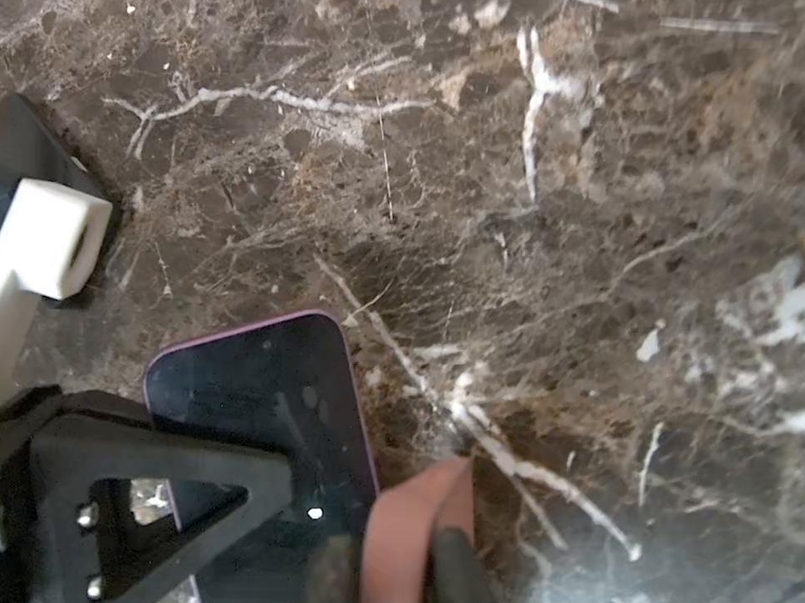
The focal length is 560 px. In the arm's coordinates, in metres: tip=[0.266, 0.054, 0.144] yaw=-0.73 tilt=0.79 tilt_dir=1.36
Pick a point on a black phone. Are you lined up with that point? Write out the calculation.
Black phone: pixel (257, 384)
Spot straight below the gripper: (386, 561)
Error right in the image ~ -0.091 m
Error up in the image ~ 0.023 m
Image right, in the arm's axes = (cos(yaw), sin(yaw)) = (cos(-0.73), sin(-0.73)) = (0.745, -0.667)
Image up, in the arm's axes = (-sin(yaw), cos(yaw)) = (0.667, 0.745)
Move = error right * image right + error up * image up = -0.091 * (0.745, -0.667) + 0.023 * (0.667, 0.745) = (-0.052, 0.078) m
Target = tip + move = (0.266, 0.054) + (-0.052, 0.078) = (0.214, 0.132) m
Length of the move = sqrt((-0.052)**2 + 0.078**2) = 0.094 m
Lined up (within 0.02 m)? 0.094 >= 0.02, so no
